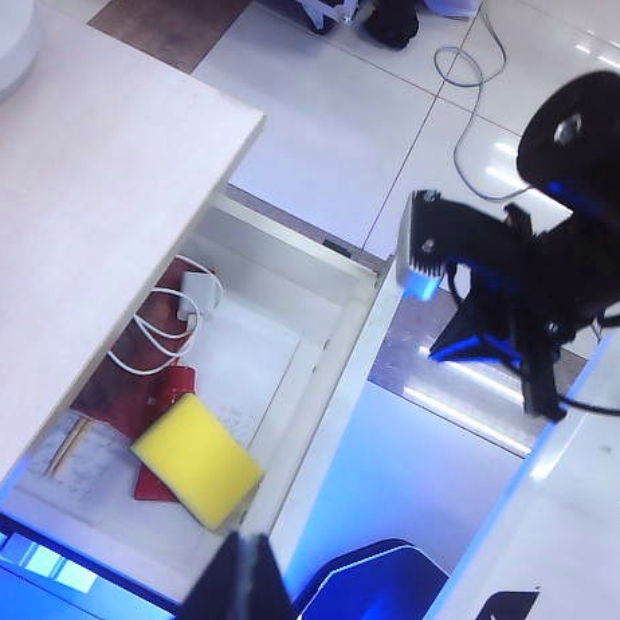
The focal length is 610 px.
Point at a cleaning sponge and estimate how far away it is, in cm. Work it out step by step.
Position in the image: (189, 448)
Edges: (160, 419), (239, 501)
Span in the image = sqrt((239 - 160)**2 + (501 - 419)**2) = 114 px
True span ~ 10.2 cm
Distance from the camera = focal length * true span / span in the image = 610 * 10.2 / 114 = 54.6 cm
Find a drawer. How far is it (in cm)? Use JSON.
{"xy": [287, 352], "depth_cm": 65.3}
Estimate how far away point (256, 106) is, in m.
1.639
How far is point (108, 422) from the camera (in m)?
0.570
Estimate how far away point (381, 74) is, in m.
1.801
